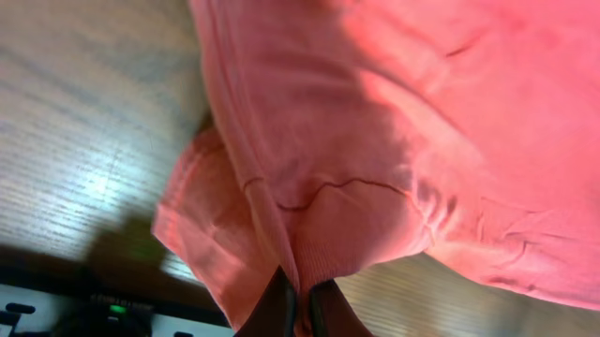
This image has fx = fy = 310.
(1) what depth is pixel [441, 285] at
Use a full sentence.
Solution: The range from the camera to pixel [441, 285] is 39.2 centimeters.
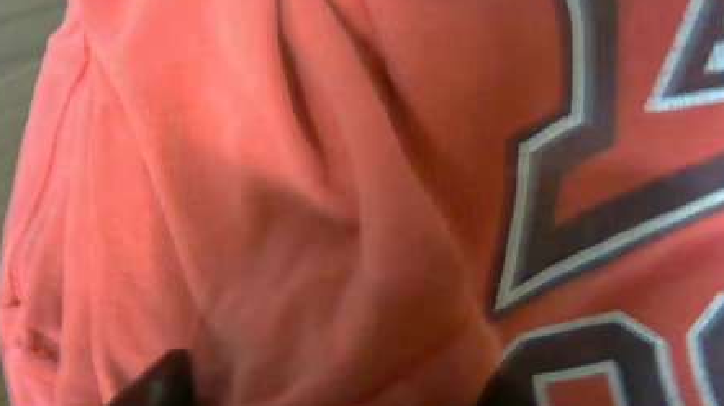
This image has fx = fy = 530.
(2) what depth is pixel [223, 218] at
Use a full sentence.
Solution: The range from the camera to pixel [223, 218] is 8.8 centimeters.
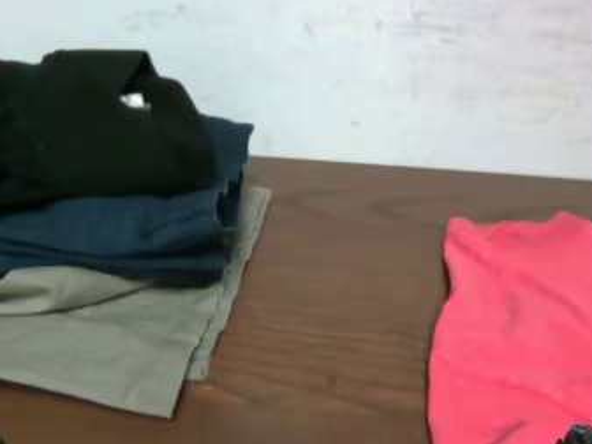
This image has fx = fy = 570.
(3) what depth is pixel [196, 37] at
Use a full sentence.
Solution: The range from the camera to pixel [196, 37] is 56.4 centimeters.
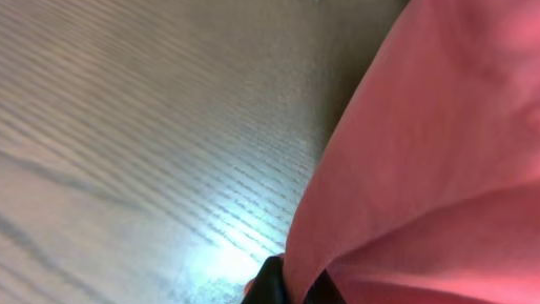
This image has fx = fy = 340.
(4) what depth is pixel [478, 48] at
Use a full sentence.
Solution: The range from the camera to pixel [478, 48] is 16.4 centimeters.
